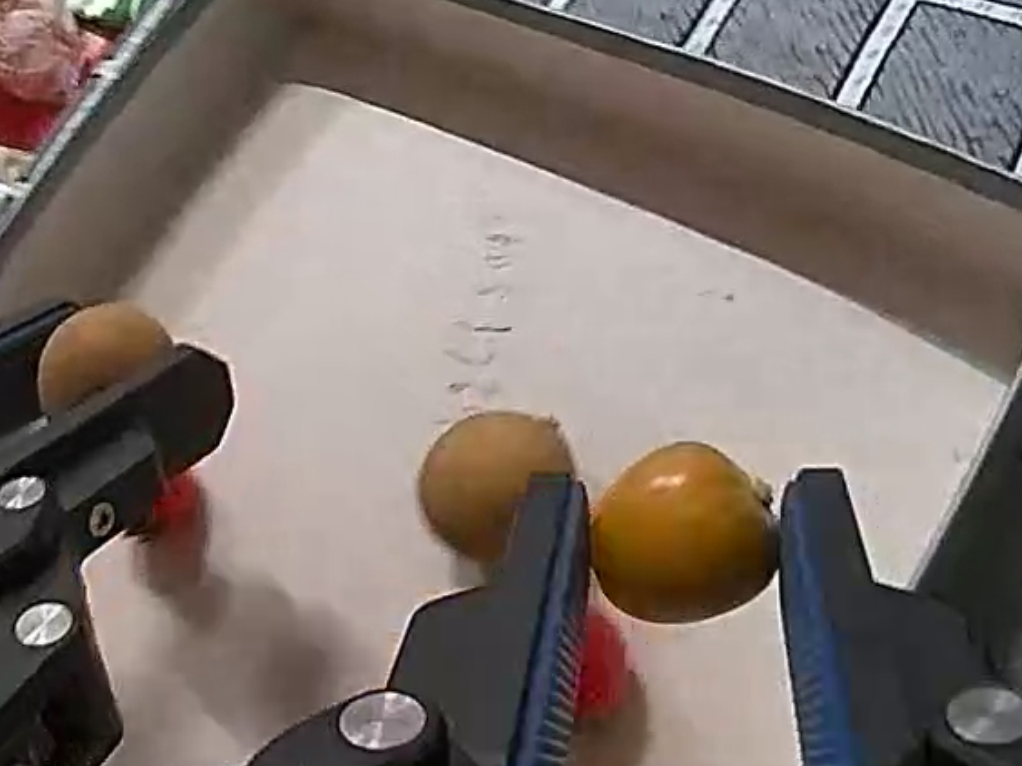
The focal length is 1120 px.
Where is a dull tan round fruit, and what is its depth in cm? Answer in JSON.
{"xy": [487, 460], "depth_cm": 17.5}
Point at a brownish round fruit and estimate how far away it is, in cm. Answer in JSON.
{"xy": [104, 345], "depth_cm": 16.2}
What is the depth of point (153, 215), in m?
0.254
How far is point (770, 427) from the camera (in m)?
0.191
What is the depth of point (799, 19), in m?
0.237
